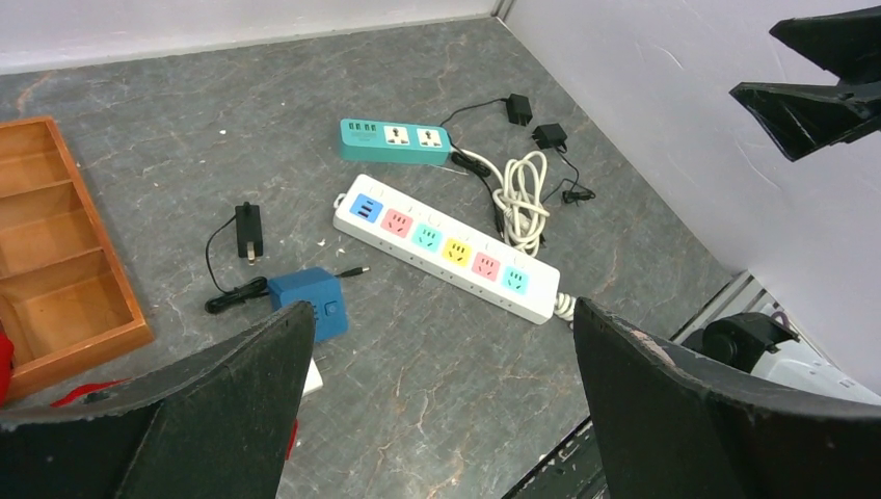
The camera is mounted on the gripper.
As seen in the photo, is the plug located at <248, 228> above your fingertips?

Yes.

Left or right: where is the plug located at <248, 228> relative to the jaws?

Left.

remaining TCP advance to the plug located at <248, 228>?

About 0.251 m along the axis.

